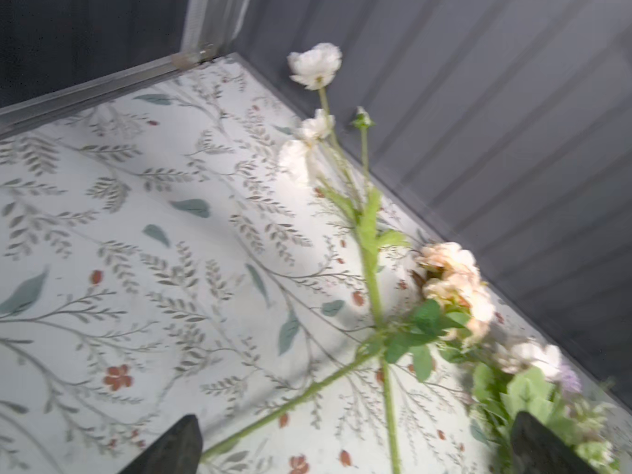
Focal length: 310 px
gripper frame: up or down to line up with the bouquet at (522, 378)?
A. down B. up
A. down
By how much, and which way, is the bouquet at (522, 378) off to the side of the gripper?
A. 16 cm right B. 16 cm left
A. 16 cm right
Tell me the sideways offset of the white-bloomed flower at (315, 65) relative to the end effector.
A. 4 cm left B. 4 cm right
A. 4 cm left
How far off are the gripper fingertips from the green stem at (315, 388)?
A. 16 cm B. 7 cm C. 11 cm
A. 16 cm
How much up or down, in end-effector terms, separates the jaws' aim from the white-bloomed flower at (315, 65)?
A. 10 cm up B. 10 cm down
A. 10 cm up
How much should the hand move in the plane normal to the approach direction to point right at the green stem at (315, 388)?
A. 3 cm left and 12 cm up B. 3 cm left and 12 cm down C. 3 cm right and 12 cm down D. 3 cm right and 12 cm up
B. 3 cm left and 12 cm down
